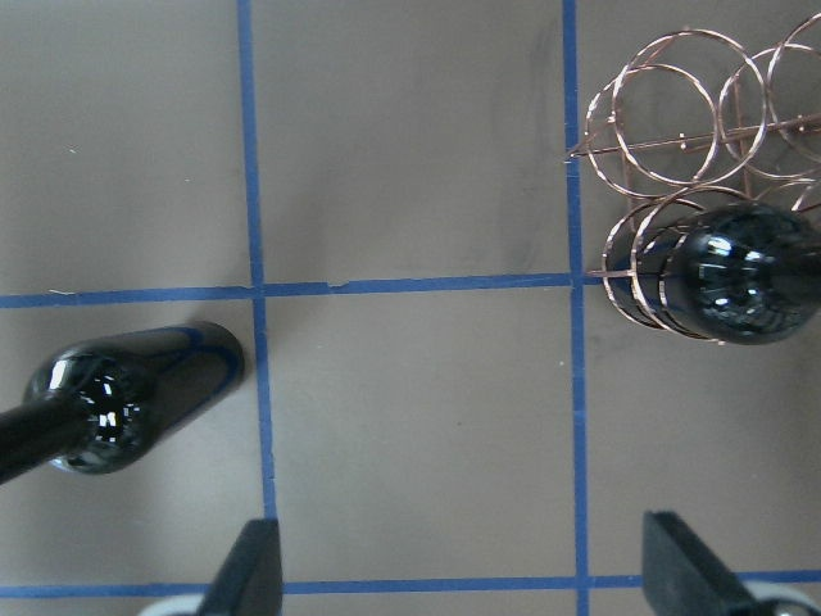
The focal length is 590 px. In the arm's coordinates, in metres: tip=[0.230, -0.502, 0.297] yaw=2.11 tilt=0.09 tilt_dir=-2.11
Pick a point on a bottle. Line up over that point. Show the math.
Bottle: pixel (100, 403)
Where the gripper would land: (447, 377)
Error right in the image: about -0.174 m
Error up in the image: about 0.012 m, ignoring height (the point only appears below the landing spot because of the viewpoint)
Image right, in the arm's axes = (cos(yaw), sin(yaw)) = (cos(2.11), sin(2.11)) = (-0.513, 0.858)
Image up, in the arm's axes = (-sin(yaw), cos(yaw)) = (-0.858, -0.513)
Move = error right * image right + error up * image up = -0.174 * (-0.513, 0.858) + 0.012 * (-0.858, -0.513) = (0.079, -0.155) m
Goal = tip + move = (0.230, -0.502) + (0.079, -0.155) = (0.309, -0.657) m
Length of the move = sqrt(0.079^2 + (-0.155)^2) = 0.174 m
Already lined up (within 0.02 m)? 0.174 >= 0.02, so no
